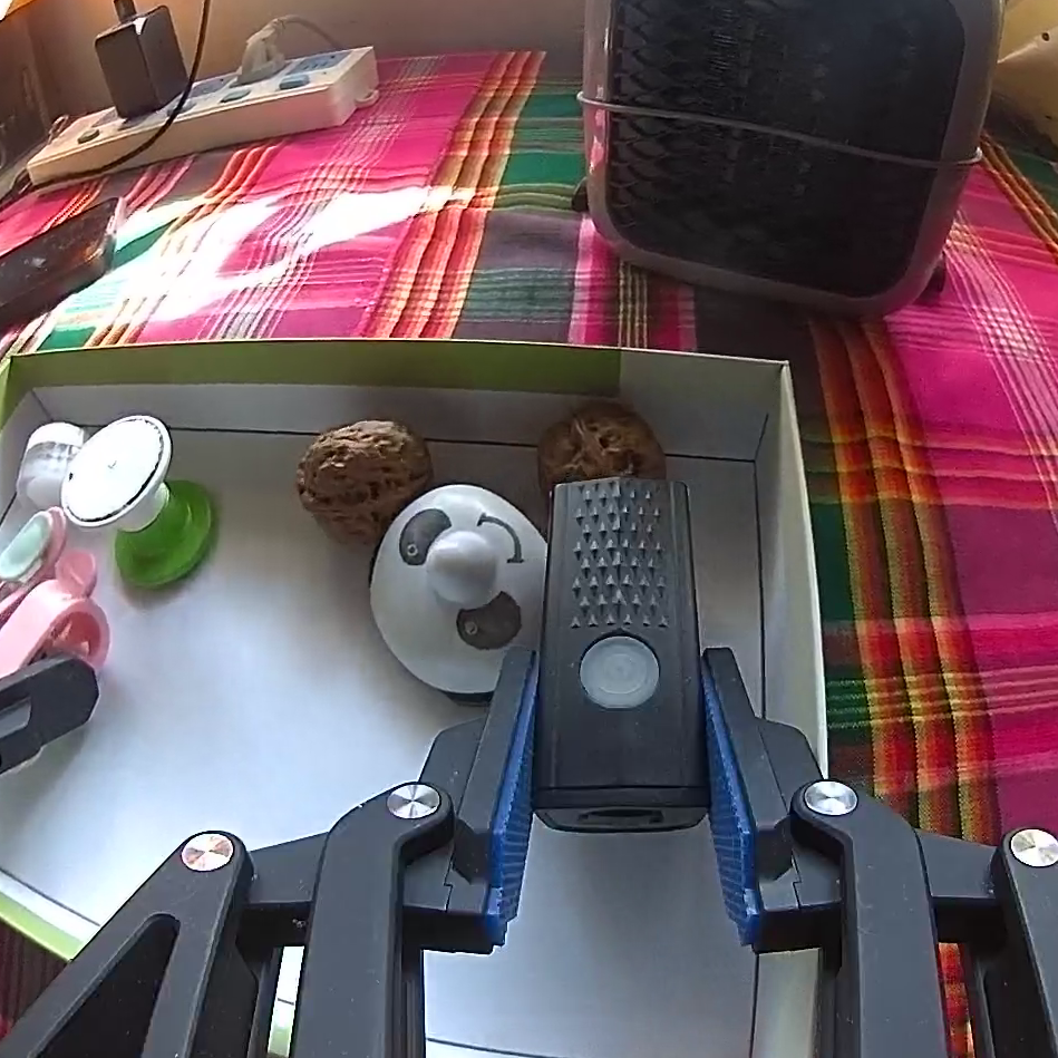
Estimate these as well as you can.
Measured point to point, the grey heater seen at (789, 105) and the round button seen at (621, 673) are 6 inches apart.
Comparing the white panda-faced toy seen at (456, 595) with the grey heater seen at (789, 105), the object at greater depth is the grey heater.
